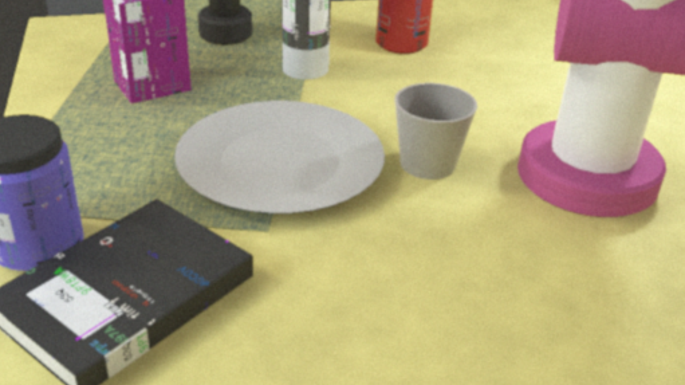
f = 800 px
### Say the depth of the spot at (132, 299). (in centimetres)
63.2 cm

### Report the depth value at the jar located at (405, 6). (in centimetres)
104.2 cm

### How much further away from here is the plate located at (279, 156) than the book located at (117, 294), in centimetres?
21.7 cm

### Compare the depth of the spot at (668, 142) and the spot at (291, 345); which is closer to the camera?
The spot at (291, 345)

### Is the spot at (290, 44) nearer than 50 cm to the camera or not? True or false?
False

